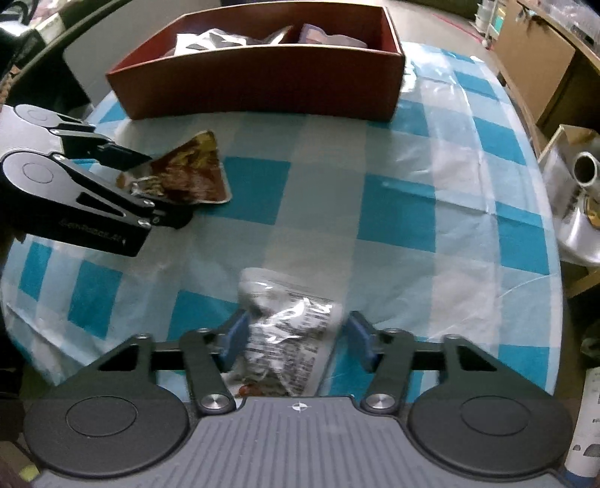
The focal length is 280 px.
| point 168,403 camera depth (millimetres) | 52 |
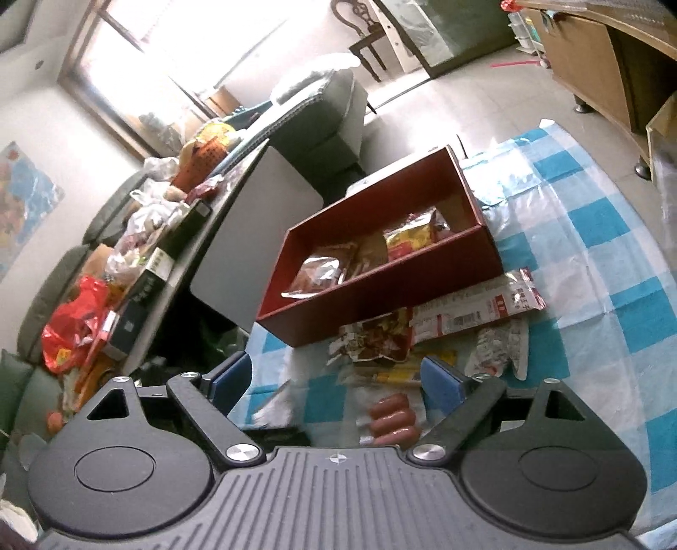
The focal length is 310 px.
| point 92,260 camera depth (millimetres) | 1307 |
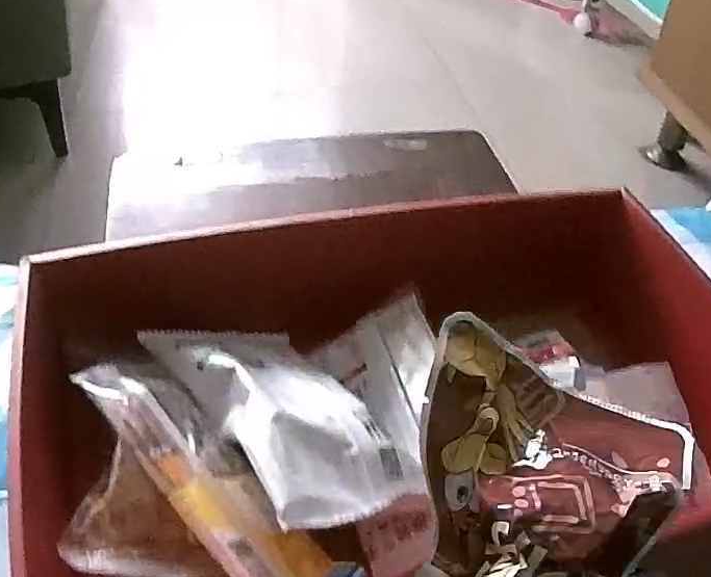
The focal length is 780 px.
| point 73,156 camera depth (millimetres) | 985 |
